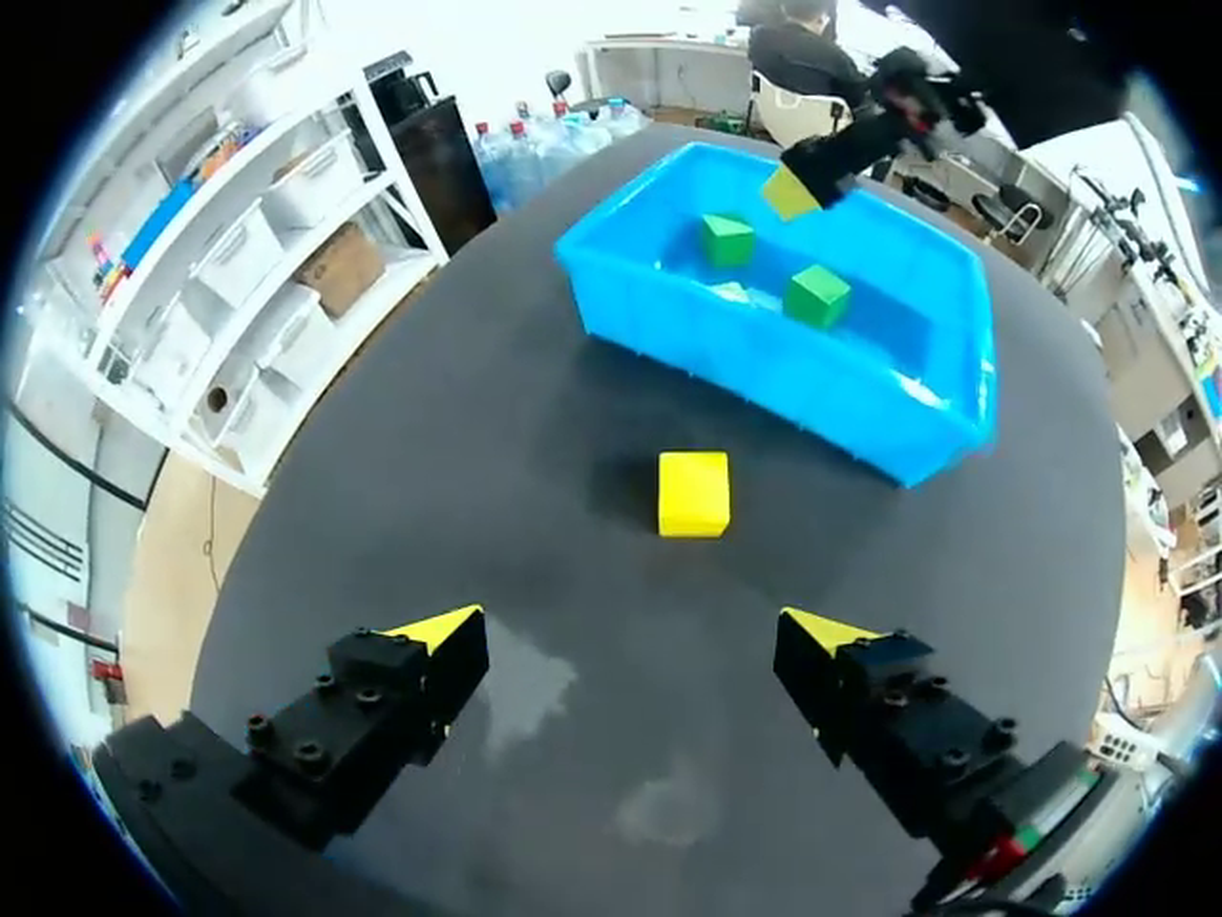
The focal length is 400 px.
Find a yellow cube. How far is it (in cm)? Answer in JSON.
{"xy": [694, 478], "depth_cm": 17.2}
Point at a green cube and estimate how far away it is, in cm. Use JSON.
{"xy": [728, 237], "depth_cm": 23.4}
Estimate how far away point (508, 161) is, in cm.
119.8
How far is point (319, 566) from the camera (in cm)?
20.2
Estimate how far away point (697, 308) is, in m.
0.172
